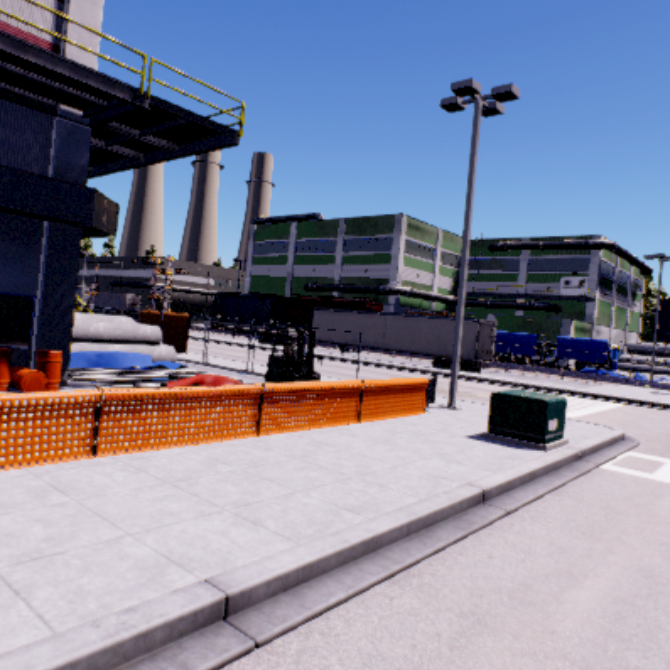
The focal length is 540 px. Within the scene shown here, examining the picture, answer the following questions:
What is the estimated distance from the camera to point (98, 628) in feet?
12.9

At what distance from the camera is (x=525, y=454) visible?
11.3m

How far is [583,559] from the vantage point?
6.79m

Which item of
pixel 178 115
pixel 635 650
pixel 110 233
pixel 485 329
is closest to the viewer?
pixel 635 650

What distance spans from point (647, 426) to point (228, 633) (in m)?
19.2

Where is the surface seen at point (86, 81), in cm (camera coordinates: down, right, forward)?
(-595, -581, 1240)

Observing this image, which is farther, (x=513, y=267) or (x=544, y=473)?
(x=513, y=267)

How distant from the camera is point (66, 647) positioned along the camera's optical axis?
368 cm

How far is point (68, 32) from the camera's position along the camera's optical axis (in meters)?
14.7

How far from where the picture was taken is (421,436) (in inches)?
484

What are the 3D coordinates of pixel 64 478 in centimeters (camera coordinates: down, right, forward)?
(188, -356, 715)

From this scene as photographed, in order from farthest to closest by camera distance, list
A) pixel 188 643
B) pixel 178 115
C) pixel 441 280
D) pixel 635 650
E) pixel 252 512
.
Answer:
pixel 441 280
pixel 178 115
pixel 252 512
pixel 635 650
pixel 188 643

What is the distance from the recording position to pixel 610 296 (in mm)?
66073

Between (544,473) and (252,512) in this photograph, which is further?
(544,473)

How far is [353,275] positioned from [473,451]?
52.3m

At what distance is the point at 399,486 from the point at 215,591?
4.11 metres

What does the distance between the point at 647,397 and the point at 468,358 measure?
35.3ft

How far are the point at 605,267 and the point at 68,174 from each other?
62821mm

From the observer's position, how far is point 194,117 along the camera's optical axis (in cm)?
1478

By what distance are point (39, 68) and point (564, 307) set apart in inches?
2406

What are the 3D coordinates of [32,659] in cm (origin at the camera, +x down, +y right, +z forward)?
(208, -195, 353)

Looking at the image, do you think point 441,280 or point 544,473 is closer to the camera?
point 544,473

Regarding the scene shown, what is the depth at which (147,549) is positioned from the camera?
209 inches
